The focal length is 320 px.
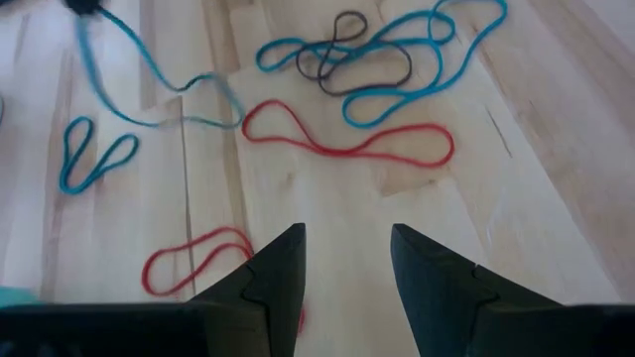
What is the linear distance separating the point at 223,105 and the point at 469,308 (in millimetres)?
236

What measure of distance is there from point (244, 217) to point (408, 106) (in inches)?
5.14

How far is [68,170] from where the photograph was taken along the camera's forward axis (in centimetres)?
27.9

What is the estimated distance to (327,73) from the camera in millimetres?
237

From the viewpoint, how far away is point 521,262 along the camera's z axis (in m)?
0.162

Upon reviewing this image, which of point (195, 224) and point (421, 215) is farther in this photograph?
point (195, 224)

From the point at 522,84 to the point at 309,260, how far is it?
16.8 cm

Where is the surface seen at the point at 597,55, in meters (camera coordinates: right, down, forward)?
(0.164, -0.075, 0.188)

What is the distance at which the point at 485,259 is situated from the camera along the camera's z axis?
167mm

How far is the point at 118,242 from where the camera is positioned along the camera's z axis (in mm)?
237

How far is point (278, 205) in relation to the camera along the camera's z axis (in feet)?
0.692

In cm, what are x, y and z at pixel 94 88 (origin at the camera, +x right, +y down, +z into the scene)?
(-22.0, -9.0, 31.0)

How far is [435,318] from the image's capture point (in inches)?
2.94

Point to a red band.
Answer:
(343,153)

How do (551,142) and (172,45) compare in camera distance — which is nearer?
(551,142)

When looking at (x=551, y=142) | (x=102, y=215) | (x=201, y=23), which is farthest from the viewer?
(x=201, y=23)

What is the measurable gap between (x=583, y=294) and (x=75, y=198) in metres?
0.350

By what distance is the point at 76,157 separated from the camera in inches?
11.08
